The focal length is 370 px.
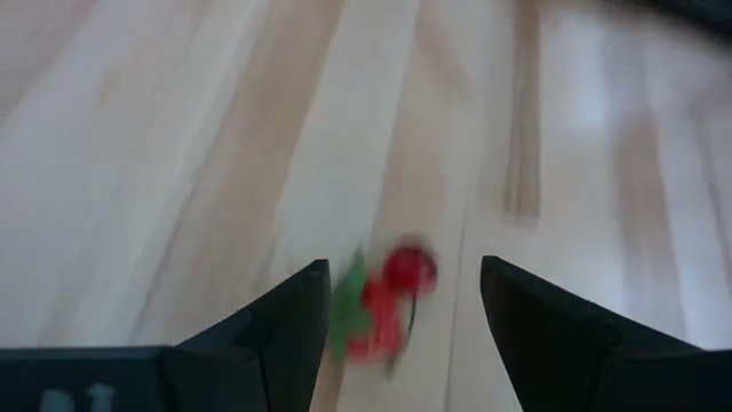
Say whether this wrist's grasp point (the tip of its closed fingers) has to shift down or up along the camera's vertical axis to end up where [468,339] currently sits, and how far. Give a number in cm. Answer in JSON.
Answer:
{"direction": "down", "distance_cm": 3.7}

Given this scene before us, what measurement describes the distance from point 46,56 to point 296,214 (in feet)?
0.418

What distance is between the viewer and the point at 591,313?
0.069 meters

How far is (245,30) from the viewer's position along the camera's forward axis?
7.43 inches

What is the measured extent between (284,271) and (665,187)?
0.762 feet

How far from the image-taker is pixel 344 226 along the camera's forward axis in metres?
0.165

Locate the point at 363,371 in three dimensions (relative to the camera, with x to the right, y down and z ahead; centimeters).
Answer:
(-0.3, 6.4, 14.5)

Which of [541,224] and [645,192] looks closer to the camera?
[541,224]

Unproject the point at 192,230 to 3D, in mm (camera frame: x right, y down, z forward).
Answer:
(-71, 9, 148)

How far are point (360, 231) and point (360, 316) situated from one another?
1.47 inches

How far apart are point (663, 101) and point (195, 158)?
0.991ft

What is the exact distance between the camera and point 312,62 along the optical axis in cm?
19.2

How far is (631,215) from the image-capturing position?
210mm

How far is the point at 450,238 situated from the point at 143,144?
5.56 inches

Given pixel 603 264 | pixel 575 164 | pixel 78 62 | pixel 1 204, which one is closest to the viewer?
pixel 1 204

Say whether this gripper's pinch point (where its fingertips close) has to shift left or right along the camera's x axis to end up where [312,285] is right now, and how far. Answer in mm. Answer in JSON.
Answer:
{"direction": "left", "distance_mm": 23}

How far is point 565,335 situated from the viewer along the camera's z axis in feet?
0.218

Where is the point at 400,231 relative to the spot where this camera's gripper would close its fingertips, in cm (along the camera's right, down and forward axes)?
(0.4, -0.9, 6.1)

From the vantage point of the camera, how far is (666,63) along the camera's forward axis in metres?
0.273

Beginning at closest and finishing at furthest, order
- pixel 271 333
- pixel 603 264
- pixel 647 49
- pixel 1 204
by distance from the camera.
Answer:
pixel 271 333, pixel 1 204, pixel 603 264, pixel 647 49

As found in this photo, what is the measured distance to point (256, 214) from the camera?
6.17 inches

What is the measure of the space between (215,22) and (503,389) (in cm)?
22.0

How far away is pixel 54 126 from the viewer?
0.149 m

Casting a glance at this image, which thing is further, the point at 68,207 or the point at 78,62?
the point at 78,62

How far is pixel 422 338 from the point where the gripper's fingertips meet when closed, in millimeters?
59

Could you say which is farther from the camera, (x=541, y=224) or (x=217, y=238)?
(x=541, y=224)

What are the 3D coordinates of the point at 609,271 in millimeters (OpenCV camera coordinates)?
(125, 33, 192)
